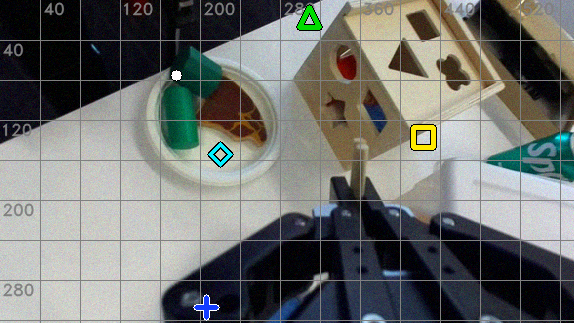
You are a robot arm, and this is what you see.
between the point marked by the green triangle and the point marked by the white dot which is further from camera point marked by the green triangle
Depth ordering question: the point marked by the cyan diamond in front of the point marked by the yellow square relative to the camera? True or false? True.
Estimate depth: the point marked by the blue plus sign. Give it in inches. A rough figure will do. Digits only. 3
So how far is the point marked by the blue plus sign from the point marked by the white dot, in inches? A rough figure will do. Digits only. 12
